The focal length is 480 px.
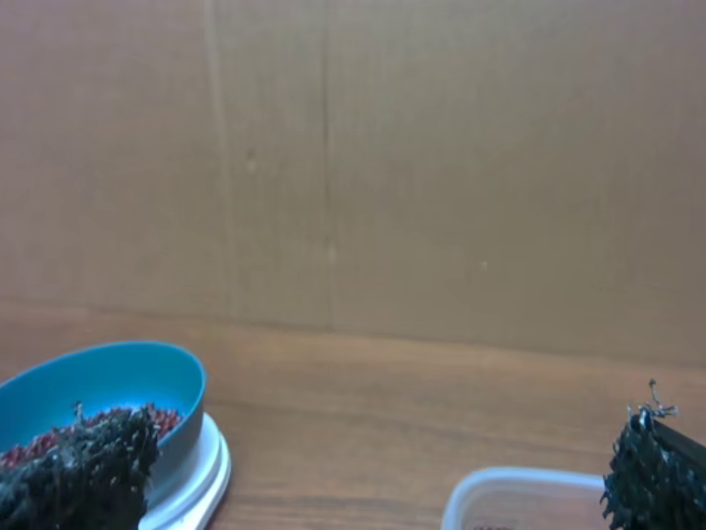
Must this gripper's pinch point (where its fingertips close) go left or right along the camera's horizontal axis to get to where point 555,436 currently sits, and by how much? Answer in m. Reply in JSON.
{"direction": "right", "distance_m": 0.188}

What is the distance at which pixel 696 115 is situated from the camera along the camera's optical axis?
0.452 metres

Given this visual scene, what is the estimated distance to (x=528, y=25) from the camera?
467mm

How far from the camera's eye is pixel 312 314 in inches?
25.71

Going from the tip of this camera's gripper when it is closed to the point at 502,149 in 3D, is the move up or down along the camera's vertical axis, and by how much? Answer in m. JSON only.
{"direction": "up", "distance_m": 0.162}

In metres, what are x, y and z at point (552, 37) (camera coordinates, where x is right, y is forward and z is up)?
(0.201, 0.465, 0.230)

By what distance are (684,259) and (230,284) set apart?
56.3 cm

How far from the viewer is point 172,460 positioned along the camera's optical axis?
1.121ft

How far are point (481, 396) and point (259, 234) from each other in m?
0.340

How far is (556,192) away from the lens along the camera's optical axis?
51.4 centimetres

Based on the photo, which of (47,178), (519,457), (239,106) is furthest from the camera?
(47,178)

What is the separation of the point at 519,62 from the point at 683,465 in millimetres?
491

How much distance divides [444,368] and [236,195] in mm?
339

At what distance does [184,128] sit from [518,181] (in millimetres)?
411

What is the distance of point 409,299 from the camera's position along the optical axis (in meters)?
0.607

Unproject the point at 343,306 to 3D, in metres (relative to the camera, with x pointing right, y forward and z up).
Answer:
(-0.011, 0.636, -0.056)

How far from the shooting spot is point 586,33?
1.494 ft

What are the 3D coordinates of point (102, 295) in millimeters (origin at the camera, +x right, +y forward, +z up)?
(-373, 739, -45)

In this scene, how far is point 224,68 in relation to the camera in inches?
22.37

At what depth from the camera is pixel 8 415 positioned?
15.36 inches

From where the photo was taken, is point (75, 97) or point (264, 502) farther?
point (75, 97)

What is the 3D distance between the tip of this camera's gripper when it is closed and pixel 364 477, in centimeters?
35.3

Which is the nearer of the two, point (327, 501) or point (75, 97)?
point (327, 501)

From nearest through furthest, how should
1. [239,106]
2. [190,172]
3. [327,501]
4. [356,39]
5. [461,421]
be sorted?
1. [327,501]
2. [461,421]
3. [356,39]
4. [239,106]
5. [190,172]

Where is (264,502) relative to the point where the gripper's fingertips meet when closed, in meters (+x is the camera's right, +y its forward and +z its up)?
(-0.079, 0.302, -0.161)

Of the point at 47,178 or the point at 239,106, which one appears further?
the point at 47,178
